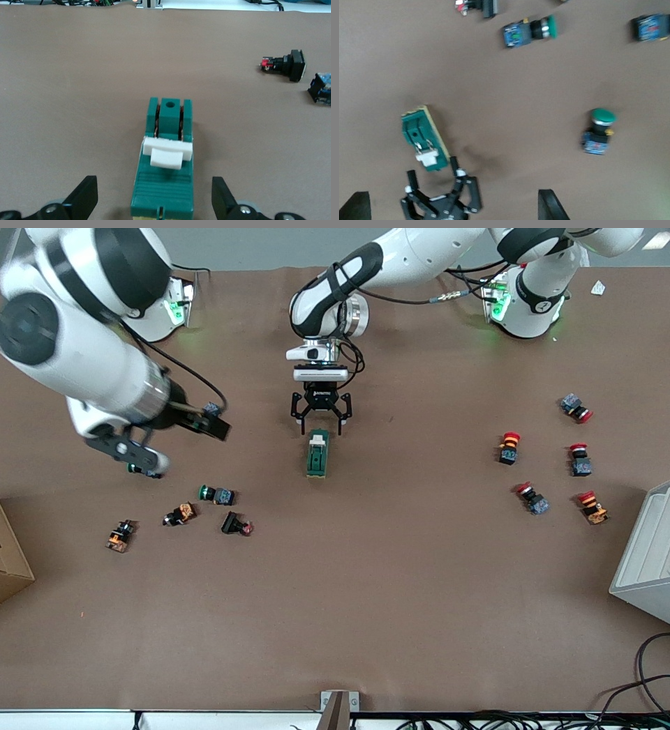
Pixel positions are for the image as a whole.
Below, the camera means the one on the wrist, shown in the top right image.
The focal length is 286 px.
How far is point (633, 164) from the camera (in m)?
0.53
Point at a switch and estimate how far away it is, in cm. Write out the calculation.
Pixel: (424, 134)
Edge pixels: (410, 111), (438, 170)
Span in the image = sqrt((438 - 410)**2 + (170 - 111)**2) = 65 px
Physical span ~ 12.1 cm
Depth = focal length * physical span / span in the image = 286 * 12.1 / 65 = 53.2 cm
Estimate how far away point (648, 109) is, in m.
0.49
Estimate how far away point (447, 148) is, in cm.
54.7
